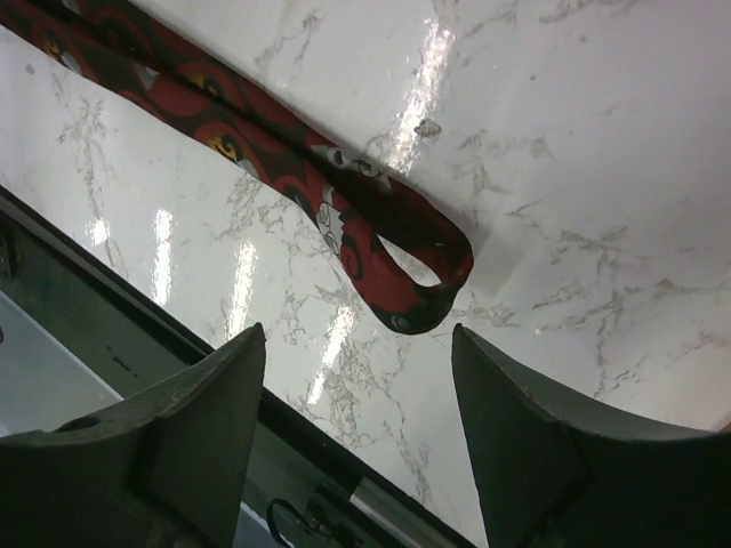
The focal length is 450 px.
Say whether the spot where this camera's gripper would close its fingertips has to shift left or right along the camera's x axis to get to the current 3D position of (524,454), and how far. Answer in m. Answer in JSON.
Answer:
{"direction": "right", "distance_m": 0.032}

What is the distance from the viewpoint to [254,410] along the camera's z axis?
0.132 meters

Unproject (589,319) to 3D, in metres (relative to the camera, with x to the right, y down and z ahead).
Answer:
(0.103, 0.020, 0.203)

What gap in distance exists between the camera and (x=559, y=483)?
69 millimetres

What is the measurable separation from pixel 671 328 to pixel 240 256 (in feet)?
0.809

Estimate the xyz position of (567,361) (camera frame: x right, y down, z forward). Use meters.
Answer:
(0.099, 0.042, 0.215)

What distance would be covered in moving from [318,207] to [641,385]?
173 mm

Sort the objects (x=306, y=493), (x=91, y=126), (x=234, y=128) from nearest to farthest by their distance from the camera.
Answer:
1. (x=234, y=128)
2. (x=91, y=126)
3. (x=306, y=493)

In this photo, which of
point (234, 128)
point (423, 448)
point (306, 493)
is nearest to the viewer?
point (234, 128)

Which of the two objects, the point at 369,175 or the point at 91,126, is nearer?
the point at 369,175

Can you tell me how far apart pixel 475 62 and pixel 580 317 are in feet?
0.403

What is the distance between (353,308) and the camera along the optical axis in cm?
27.1

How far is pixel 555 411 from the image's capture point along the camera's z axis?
0.079 meters

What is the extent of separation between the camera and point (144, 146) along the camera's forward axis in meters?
0.314

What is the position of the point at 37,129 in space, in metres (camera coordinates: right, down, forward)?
(-0.278, -0.124, 0.376)

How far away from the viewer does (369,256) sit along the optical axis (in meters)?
0.197

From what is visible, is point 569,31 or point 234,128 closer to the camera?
point 569,31

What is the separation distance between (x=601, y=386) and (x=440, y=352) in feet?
0.267

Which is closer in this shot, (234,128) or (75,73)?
(234,128)

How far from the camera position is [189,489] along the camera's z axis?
0.083 m

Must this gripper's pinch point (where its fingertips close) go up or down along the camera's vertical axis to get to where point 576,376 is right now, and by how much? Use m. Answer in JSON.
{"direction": "down", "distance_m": 0.028}

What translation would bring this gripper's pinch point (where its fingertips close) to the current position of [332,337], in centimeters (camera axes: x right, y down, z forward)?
(-1.8, 2.0, 14.0)

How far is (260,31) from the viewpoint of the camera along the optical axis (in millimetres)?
233

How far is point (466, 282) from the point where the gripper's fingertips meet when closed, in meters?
0.097

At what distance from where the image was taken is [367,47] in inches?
8.21

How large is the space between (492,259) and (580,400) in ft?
0.444

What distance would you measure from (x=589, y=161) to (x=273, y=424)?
0.967 ft
